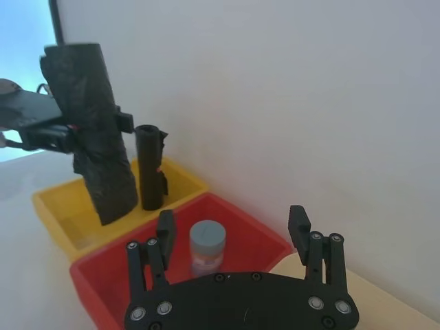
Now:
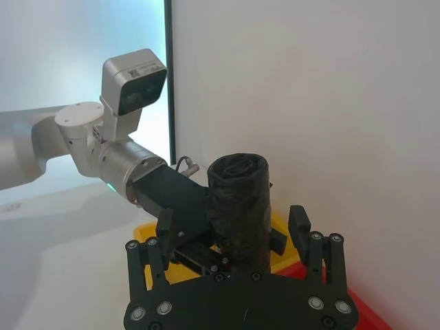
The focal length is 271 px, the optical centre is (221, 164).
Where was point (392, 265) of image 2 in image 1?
[267, 180]
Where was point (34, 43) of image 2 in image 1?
out of view
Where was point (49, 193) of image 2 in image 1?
out of view
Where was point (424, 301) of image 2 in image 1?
[288, 200]
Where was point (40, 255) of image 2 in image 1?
out of view
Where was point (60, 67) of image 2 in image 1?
out of view
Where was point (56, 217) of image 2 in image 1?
out of view
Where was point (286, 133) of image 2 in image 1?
[177, 88]
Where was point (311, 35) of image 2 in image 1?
out of view
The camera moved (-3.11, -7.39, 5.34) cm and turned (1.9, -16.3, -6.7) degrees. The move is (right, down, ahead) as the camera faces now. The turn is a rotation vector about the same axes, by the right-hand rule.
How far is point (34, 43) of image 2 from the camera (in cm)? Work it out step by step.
Match in image 1: out of view, so can't triangulate
Depth ≈ 60.4 cm
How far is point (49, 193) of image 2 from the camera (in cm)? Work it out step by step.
Match in image 1: out of view, so can't triangulate
Depth ≈ 64.7 cm
